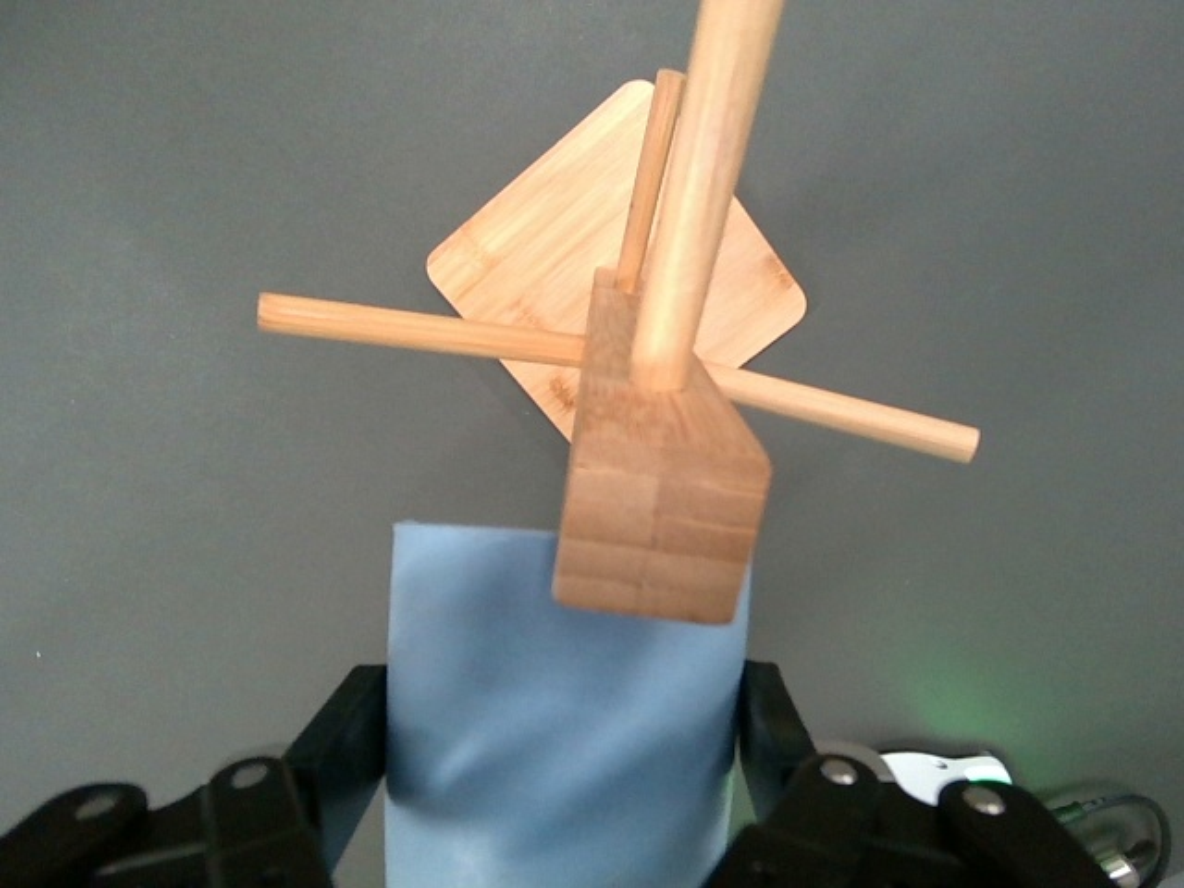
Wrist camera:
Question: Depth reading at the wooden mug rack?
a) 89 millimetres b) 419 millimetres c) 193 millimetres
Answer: a)

